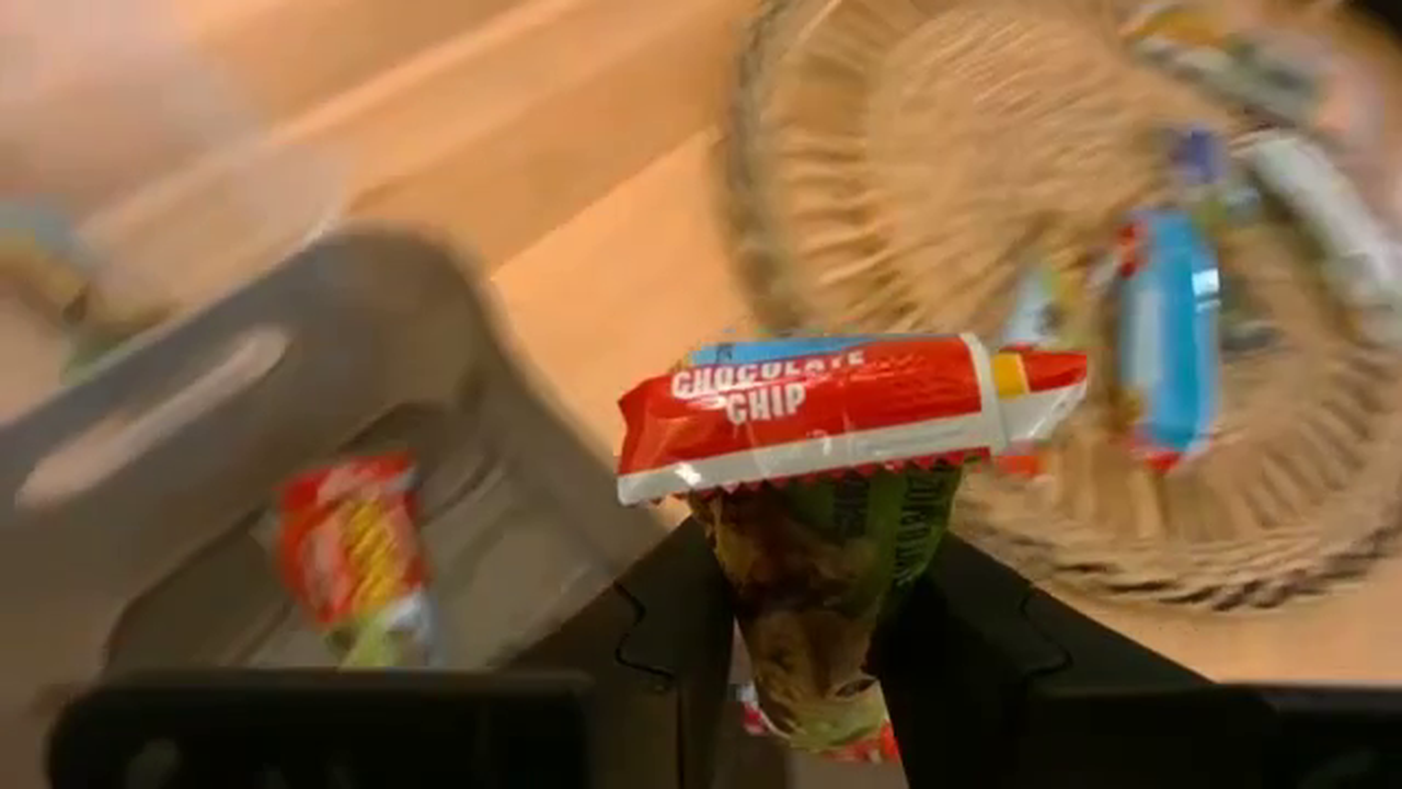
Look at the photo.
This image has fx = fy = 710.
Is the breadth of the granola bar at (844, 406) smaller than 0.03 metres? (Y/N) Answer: Y.
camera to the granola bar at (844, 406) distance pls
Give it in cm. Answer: I'd estimate 6.0 centimetres.
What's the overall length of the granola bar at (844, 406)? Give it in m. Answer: Roughly 0.041 metres.
